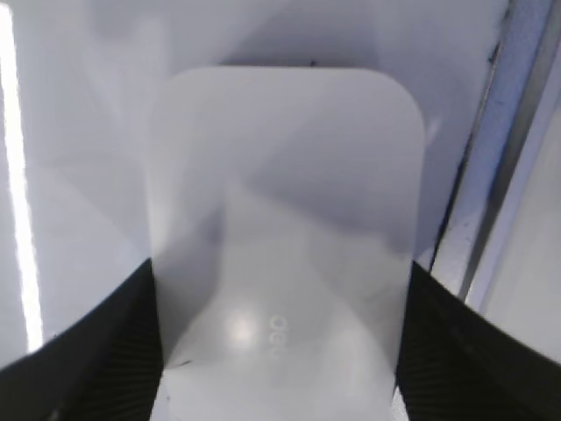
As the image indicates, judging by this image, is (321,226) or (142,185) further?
(142,185)

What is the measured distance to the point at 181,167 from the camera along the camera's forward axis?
97mm

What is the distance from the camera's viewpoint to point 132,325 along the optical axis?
90 mm

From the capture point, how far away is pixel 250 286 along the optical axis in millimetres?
103

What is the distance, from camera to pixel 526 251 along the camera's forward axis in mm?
136

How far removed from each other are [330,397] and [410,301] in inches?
1.30

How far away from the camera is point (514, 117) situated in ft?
0.383

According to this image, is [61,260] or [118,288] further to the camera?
[61,260]

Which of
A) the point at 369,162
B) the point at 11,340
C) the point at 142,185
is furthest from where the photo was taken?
the point at 11,340

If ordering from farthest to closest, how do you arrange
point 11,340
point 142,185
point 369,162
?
1. point 11,340
2. point 142,185
3. point 369,162

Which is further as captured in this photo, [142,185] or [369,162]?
[142,185]

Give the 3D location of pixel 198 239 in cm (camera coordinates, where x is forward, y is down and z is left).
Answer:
(10.1, 1.1, 2.0)

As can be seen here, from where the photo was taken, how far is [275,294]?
0.103m

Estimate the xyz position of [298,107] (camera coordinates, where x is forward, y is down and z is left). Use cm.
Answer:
(9.3, -1.9, -0.3)

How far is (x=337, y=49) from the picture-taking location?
0.361ft

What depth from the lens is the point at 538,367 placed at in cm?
7.0

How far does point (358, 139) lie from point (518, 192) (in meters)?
0.063

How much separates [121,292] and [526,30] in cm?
11.5

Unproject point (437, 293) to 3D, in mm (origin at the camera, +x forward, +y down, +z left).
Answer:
(95, 22, -34)

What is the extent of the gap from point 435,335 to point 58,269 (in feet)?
0.389

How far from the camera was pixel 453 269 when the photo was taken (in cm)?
13.9

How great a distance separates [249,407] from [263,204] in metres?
0.054

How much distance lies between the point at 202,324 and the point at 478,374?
2.45 inches
